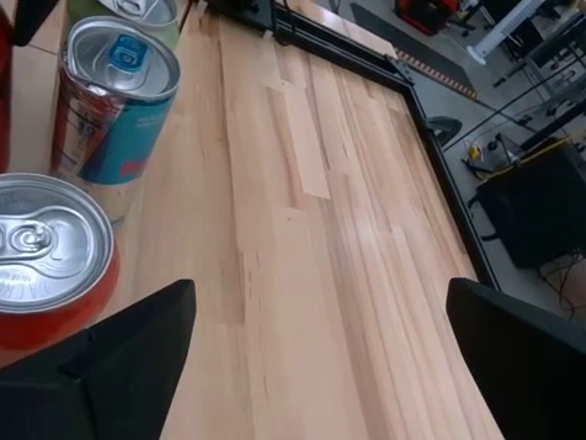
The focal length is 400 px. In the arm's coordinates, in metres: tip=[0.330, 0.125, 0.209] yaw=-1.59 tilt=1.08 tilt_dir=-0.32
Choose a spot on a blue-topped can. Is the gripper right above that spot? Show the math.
Blue-topped can: pixel (117, 67)
Going straight down, the gripper lands at: (141, 425)
Offset right in the picture ~ -0.076 m
Offset up in the picture ~ 0.118 m
Picture right, in the arm's axes = (cos(yaw), sin(yaw)) = (cos(-1.59), sin(-1.59)) = (-0.019, -1.000)
Picture up, in the arm's axes = (-sin(yaw), cos(yaw)) = (1.000, -0.019)
Move = offset right * picture right + offset up * picture up = -0.076 * (-0.019, -1.000) + 0.118 * (1.000, -0.019) = (0.119, 0.074) m
Target = tip + move = (0.330, 0.125) + (0.119, 0.074) = (0.449, 0.199) m
Length of the move = sqrt(0.119**2 + 0.074**2) = 0.140 m
Lined up (within 0.02 m)? 0.140 >= 0.02, so no
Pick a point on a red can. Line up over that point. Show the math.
Red can: pixel (14, 260)
Going straight down, the gripper lands at: (141, 425)
Offset right in the picture ~ -0.081 m
Offset up in the picture ~ 0.017 m
Picture right, in the arm's axes = (cos(yaw), sin(yaw)) = (cos(-1.59), sin(-1.59)) = (-0.019, -1.000)
Picture up, in the arm's axes = (-sin(yaw), cos(yaw)) = (1.000, -0.019)
Move = offset right * picture right + offset up * picture up = -0.081 * (-0.019, -1.000) + 0.017 * (1.000, -0.019) = (0.019, 0.081) m
Target = tip + move = (0.330, 0.125) + (0.019, 0.081) = (0.349, 0.206) m
Length of the move = sqrt(0.019**2 + 0.081**2) = 0.083 m
Lined up to begin with (within 0.02 m)? 0.083 >= 0.02, so no
